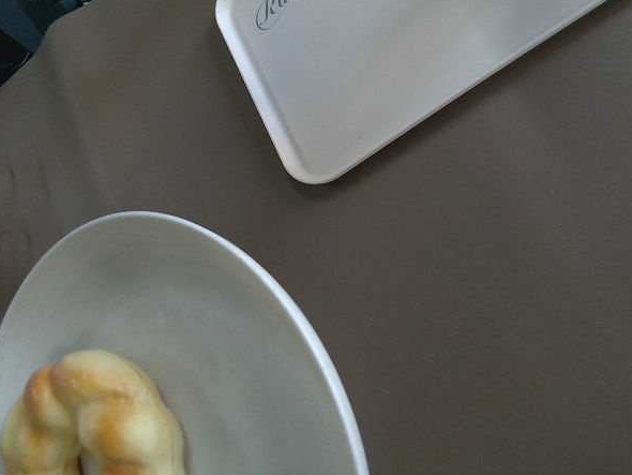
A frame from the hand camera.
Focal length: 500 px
The surface at (390, 321) is less than 7.1 inches from camera, true?
Answer: no
Need the camera-distance difference: the surface at (2, 0) minus the surface at (273, 6). In inches, please. Number only.
Answer: 6.6
For my depth test, please say which of the surface at (229, 428) and the surface at (312, 95) is the farther object.
Answer: surface at (312, 95)
Depth estimate for the surface at (226, 91), please. In inches, please. Number only.
Answer: 17.8
Could you work out the distance between the surface at (390, 321) and the surface at (132, 5) (inches)? Number only.
Answer: 16.6
i need the depth for the surface at (132, 5)
In inches, please. Number only.
Answer: 20.5
need distance the surface at (2, 0) to the surface at (273, 6)
In inches, please. Number only.
Answer: 15.3
Quick check: how far is the surface at (229, 428) from the surface at (312, 95) (inches)? Number only.
Answer: 11.4
